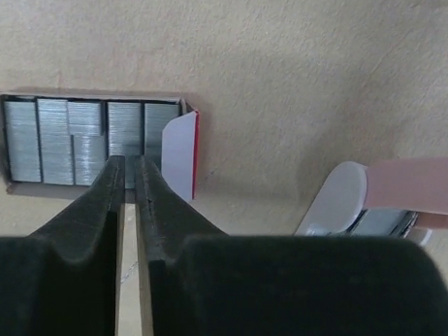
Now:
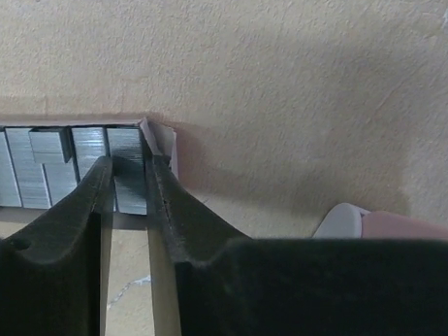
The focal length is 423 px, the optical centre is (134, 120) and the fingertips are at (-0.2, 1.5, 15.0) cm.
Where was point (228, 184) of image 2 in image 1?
[237, 151]
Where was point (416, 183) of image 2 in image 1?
[405, 141]
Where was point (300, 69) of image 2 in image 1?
[304, 38]
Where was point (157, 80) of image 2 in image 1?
[172, 51]
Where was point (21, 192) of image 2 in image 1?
[43, 166]
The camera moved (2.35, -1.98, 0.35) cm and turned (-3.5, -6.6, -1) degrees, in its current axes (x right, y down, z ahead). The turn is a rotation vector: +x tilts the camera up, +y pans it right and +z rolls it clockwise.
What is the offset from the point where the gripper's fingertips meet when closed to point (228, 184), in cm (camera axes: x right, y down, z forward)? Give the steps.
In image 1: (237, 151)
Lens distortion: small
With the camera's turn undone = (237, 151) rotated by (3.5, 6.6, 1) degrees = (290, 128)
Disparity in x = 290 - 228 = 62 px
Pixels from centre = 290 - 134 = 156 px
Depth = (focal length * move right - pixels from centre * move ahead) / disparity = (423 * 2.35 - 156 * 0.35) / 62 = (994.05 - 54.6) / 62 = 939.45 / 62 = 15.2 cm
Right of the camera = (x - centre x) * depth / focal length = (228 - 134) * 15.2 / 423 = 3.4 cm
Down from the camera = (y - centre y) * depth / focal length = (184 - 120) * 15.2 / 423 = 2.3 cm
Offset = (right, down, depth) - fingertips = (3.4, 2.3, 15.2) - (-0.2, 1.5, 15.0) = (3.6, 0.8, 0.2) cm
Would closing now pinch that exact spot? maybe
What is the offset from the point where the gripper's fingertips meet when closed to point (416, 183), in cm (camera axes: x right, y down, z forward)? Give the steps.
In image 1: (405, 141)
Lens distortion: small
With the camera's turn undone = (405, 141) rotated by (3.5, 6.6, 1) degrees = (479, 121)
Disparity in x = 479 - 416 = 63 px
Pixels from centre = 479 - 134 = 345 px
Depth = (focal length * move right - pixels from centre * move ahead) / disparity = (423 * 2.35 - 345 * 0.35) / 63 = (994.05 - 120.75) / 63 = 873.3 / 63 = 13.9 cm
Right of the camera = (x - centre x) * depth / focal length = (416 - 134) * 13.9 / 423 = 9.3 cm
Down from the camera = (y - centre y) * depth / focal length = (183 - 120) * 13.9 / 423 = 2.1 cm
Offset = (right, down, depth) - fingertips = (9.3, 2.1, 13.9) - (-0.2, 1.5, 15.0) = (9.5, 0.6, -1.1) cm
Would closing now pinch that exact spot? no
